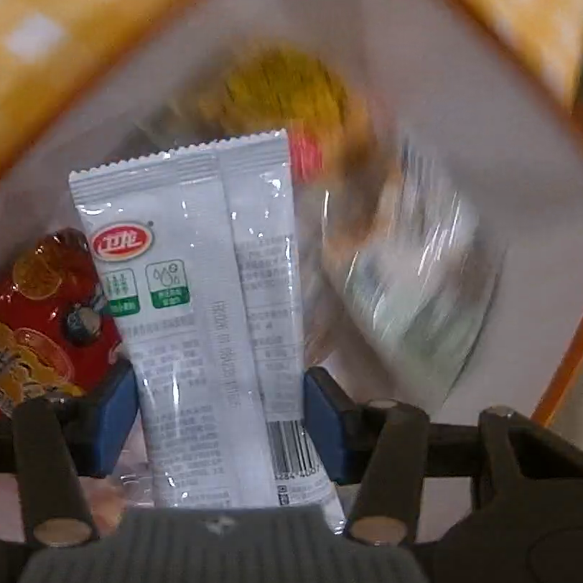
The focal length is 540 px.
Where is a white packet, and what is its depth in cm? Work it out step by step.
Position in the image: (152, 215)
Opposite edges: (126, 348), (246, 323)
Apparent size = sqrt((246 - 126)**2 + (348 - 323)**2) = 123 px
Actual size ~ 3.1 cm
Depth = focal length * actual size / apparent size = 540 * 3.1 / 123 = 13.6 cm
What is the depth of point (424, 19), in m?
0.243
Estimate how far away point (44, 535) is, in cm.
5.3
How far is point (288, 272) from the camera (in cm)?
13.1
